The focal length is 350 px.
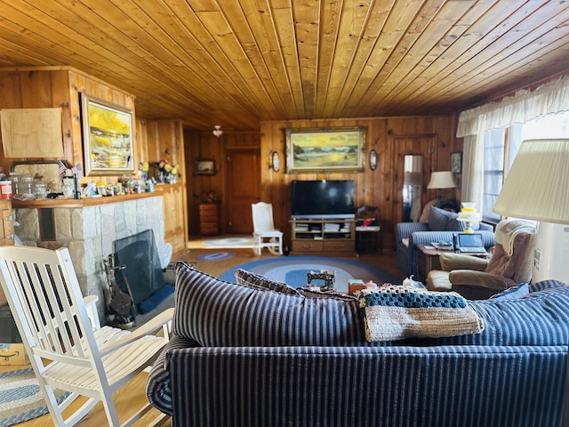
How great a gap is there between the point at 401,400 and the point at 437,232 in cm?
322

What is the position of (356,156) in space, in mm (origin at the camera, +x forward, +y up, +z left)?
(6059, 983, -1227)

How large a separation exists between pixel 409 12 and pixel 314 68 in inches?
45.3

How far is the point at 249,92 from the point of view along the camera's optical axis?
154 inches

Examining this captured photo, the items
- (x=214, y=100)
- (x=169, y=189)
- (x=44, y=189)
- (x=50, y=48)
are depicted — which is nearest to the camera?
(x=50, y=48)

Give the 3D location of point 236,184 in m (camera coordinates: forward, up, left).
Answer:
(8.25, 0.67, 1.11)

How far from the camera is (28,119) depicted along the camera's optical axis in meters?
2.97

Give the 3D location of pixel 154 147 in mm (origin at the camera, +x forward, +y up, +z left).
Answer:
(6004, 1126, 2214)

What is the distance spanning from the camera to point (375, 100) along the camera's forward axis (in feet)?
15.0

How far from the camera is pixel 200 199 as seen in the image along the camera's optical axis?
26.9ft

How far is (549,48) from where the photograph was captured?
2586mm

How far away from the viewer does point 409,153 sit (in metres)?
5.93

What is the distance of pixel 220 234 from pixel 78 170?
16.7ft

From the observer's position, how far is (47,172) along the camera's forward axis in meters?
3.02

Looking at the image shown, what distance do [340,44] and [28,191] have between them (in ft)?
9.06

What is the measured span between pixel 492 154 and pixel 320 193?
2.55 metres

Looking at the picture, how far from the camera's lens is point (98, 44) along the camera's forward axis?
7.98ft

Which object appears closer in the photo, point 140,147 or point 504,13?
point 504,13

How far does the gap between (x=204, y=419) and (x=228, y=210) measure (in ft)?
23.8

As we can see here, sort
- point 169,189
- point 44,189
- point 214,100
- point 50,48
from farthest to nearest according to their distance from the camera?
point 169,189, point 214,100, point 44,189, point 50,48

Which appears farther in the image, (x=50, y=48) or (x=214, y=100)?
(x=214, y=100)

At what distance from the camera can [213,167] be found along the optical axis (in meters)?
8.16

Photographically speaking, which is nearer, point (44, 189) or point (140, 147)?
point (44, 189)
